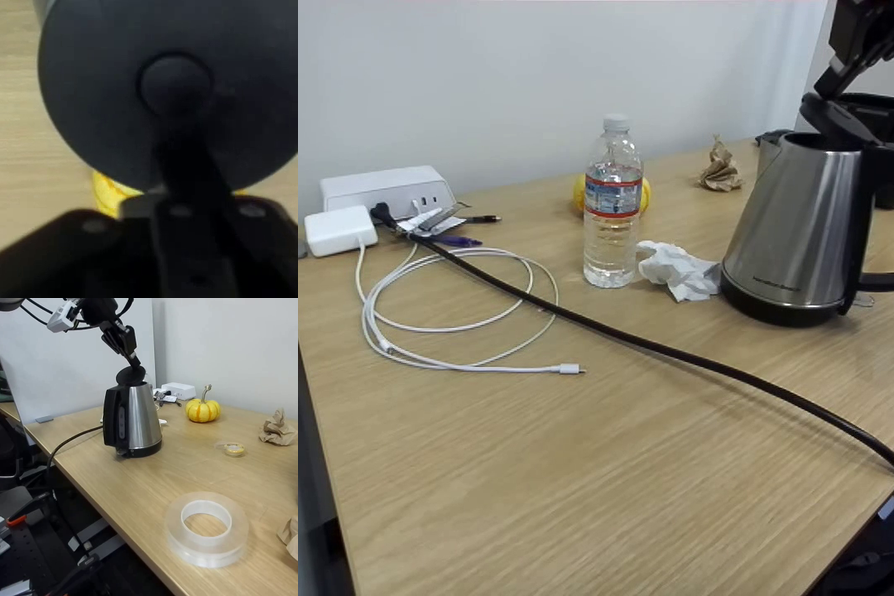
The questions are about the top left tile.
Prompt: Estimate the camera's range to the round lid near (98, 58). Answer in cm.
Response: approx. 15.1 cm

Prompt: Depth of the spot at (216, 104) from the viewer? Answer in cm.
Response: approx. 15.9 cm

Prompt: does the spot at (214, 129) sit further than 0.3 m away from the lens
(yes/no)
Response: no

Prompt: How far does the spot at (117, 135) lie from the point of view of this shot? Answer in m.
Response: approx. 0.166 m

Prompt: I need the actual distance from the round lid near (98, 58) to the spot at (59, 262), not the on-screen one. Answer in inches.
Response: approx. 2.4 in

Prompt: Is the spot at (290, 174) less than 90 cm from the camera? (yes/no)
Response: yes

